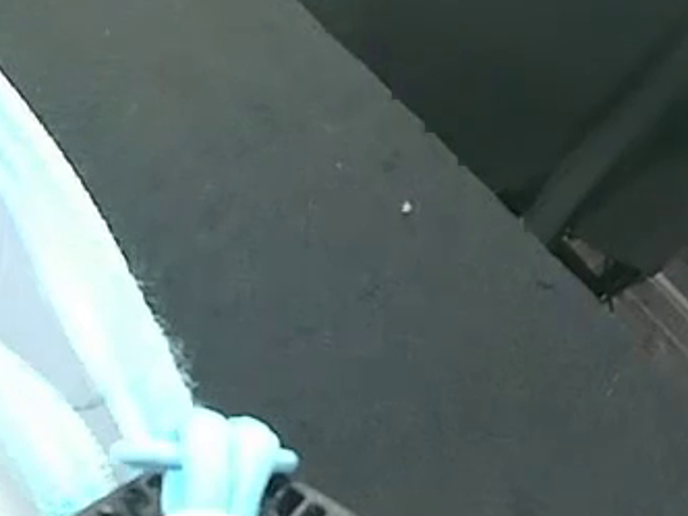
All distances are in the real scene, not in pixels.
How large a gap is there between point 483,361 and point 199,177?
0.157 m

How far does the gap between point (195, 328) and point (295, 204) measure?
9.0 cm

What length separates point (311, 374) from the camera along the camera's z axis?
1.310 feet

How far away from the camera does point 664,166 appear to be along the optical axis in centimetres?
69.5

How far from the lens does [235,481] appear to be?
12.1 cm

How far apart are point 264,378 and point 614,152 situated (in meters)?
0.404

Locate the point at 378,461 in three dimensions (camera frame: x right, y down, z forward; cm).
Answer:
(1.4, 8.4, 38.7)

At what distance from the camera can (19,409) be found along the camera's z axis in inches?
5.46

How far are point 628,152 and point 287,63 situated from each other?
0.305 meters

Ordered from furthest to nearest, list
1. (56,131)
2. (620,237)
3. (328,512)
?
(620,237)
(56,131)
(328,512)

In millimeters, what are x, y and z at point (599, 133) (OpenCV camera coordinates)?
(184, -89, 702)

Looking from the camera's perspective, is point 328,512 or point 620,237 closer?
point 328,512

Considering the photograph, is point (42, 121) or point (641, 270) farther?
point (641, 270)

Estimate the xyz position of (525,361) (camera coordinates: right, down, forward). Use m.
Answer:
(0.084, 0.049, 0.443)

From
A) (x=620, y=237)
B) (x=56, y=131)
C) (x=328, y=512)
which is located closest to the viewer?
(x=328, y=512)

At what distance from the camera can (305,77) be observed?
50.3 centimetres

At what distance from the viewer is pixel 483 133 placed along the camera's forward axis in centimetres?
74.4

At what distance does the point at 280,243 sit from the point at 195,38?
5.15 inches

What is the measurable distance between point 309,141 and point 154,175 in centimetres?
8.6

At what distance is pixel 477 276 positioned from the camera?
463mm

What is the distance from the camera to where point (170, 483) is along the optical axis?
12.1cm

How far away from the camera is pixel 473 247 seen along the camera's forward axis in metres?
0.474
